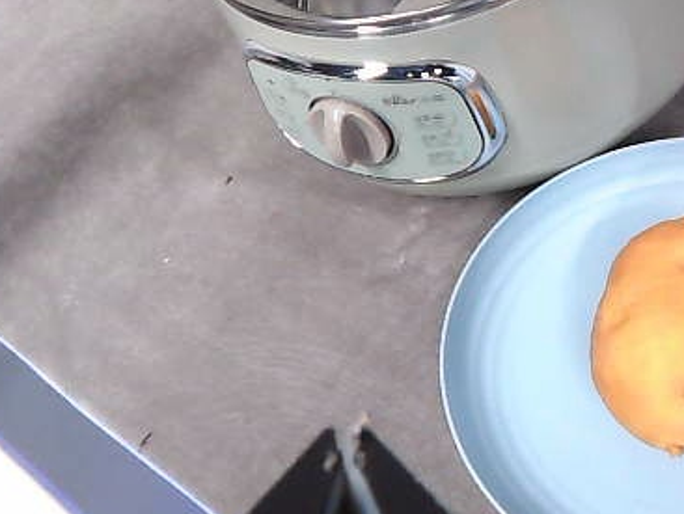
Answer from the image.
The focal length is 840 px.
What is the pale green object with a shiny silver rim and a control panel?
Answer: It looks like an electric cooking pot.
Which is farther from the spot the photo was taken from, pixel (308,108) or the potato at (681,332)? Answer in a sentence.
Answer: Of pixel (308,108) and the potato at (681,332), the one farther from the camera is pixel (308,108).
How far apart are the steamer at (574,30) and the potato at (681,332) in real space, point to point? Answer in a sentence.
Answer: In the real scene, the steamer at (574,30) and the potato at (681,332) are separated by 12.1 centimetres, point to point.
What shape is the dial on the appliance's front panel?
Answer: Round, with a raised grip
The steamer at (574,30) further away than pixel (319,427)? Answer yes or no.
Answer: no
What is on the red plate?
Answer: The plate is blue, not red, and it has a rounded orange-yellow item of food on it.
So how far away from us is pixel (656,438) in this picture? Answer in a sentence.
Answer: The camera sees pixel (656,438) at a depth of 31.0 centimetres.
